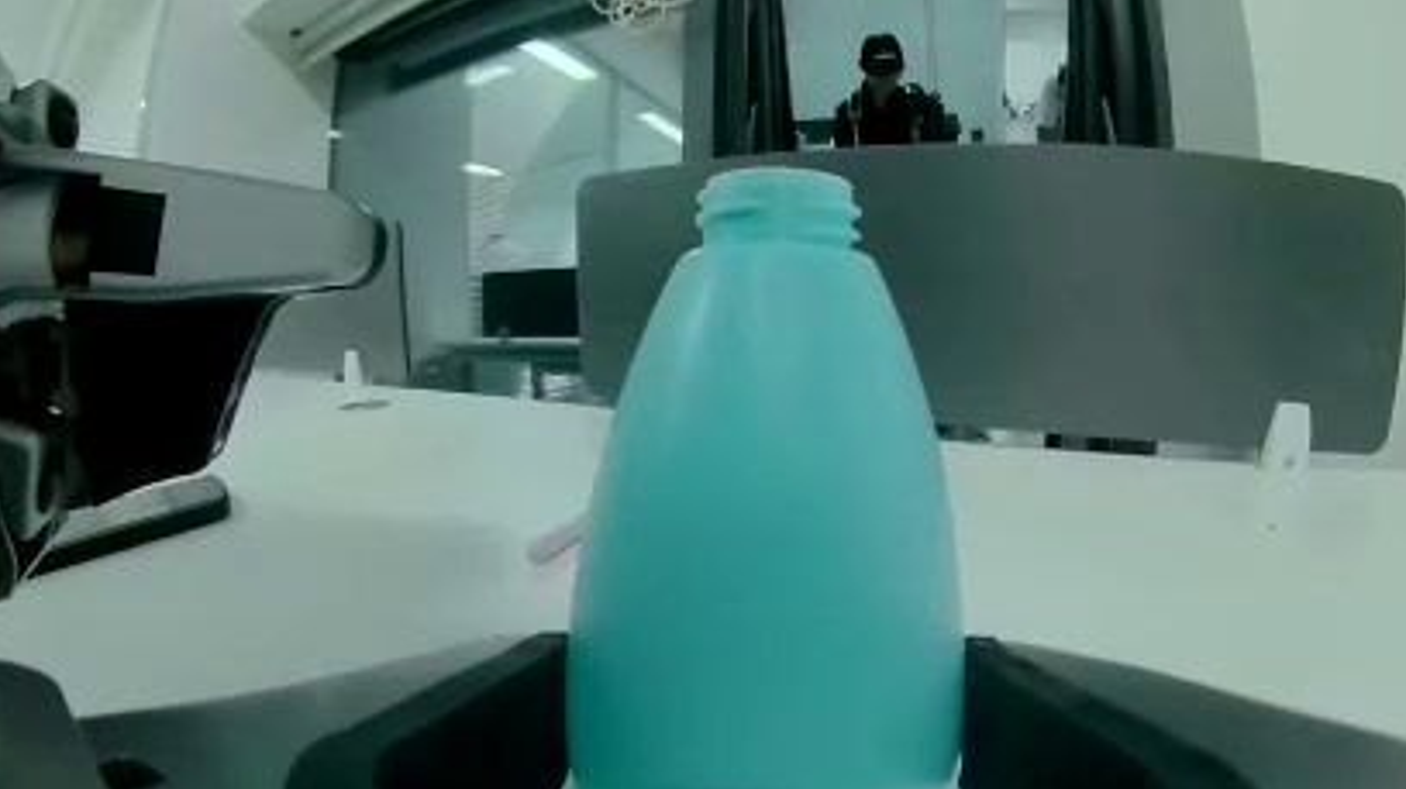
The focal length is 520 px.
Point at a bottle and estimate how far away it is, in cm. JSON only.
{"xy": [770, 642], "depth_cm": 6.4}
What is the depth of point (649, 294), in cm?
50.2
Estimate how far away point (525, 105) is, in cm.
135.1
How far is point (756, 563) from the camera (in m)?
0.066
